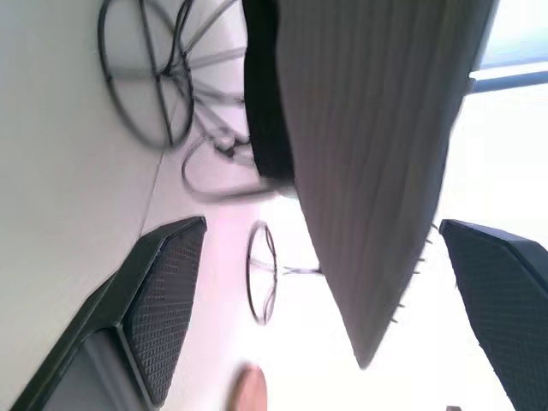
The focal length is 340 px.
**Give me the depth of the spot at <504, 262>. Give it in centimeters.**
The z-distance from the camera to the spot at <504, 262> is 7 cm.

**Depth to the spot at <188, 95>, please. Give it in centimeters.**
The camera is separated from the spot at <188, 95> by 35 cm.

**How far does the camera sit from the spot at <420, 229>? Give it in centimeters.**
In this image, the depth of the spot at <420, 229> is roughly 9 cm.

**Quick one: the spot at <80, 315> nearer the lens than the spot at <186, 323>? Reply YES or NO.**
YES.

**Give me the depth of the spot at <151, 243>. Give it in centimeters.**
Relative to the camera, the spot at <151, 243> sits at a depth of 7 cm.

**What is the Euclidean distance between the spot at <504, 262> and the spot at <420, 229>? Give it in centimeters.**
The distance from the spot at <504, 262> to the spot at <420, 229> is 2 cm.

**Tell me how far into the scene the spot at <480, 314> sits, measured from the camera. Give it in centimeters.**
In camera coordinates, the spot at <480, 314> has a depth of 8 cm.

